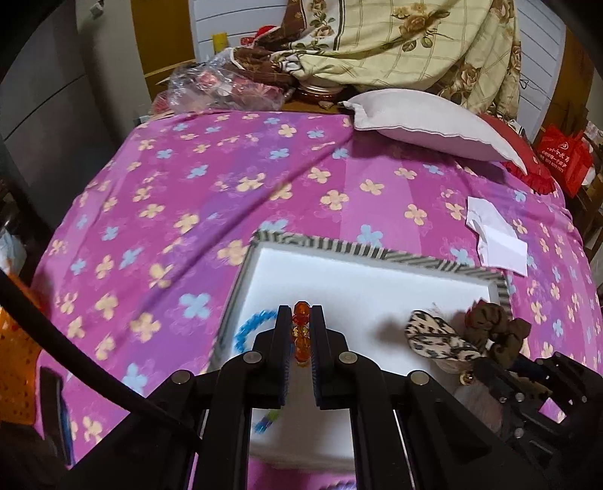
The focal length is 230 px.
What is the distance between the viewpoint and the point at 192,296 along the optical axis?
0.250 metres

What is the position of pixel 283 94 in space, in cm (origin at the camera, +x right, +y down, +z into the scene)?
(-5.9, -49.9, 60.2)

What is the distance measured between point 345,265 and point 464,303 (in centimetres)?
16.7

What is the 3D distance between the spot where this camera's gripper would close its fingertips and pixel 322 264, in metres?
0.145

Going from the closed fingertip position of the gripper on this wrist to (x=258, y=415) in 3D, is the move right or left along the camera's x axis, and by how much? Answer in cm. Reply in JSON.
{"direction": "left", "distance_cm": 4.0}

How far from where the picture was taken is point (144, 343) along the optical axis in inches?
8.37

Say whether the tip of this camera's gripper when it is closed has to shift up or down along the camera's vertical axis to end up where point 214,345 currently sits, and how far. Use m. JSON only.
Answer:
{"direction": "down", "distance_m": 0.048}

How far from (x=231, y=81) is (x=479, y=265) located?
31.87 inches

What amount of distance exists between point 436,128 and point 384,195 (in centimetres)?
16.8

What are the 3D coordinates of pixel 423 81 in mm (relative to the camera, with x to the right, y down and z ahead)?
(374, -526, 492)

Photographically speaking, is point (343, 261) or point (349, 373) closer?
point (349, 373)

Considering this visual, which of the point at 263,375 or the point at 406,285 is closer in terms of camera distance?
the point at 263,375

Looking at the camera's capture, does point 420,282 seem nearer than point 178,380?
No

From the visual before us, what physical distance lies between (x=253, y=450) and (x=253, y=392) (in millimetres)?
170

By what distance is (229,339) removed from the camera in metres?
0.215

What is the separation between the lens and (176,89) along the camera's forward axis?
18.81 inches

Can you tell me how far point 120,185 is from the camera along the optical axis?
371 mm

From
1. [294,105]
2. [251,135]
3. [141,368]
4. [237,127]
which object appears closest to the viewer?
[141,368]

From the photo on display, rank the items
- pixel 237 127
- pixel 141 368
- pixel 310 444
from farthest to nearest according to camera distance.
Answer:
pixel 237 127 > pixel 141 368 > pixel 310 444

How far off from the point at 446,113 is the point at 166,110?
819mm

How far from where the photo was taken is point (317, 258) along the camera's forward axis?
0.275 m

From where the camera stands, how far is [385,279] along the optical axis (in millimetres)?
261

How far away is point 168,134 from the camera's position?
0.459 metres

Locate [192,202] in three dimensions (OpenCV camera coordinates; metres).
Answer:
(-0.177, -0.082, 0.338)

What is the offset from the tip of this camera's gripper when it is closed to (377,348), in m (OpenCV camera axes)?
(0.079, 0.064, 0.087)

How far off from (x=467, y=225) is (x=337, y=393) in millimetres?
379

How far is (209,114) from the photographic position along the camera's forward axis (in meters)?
0.532
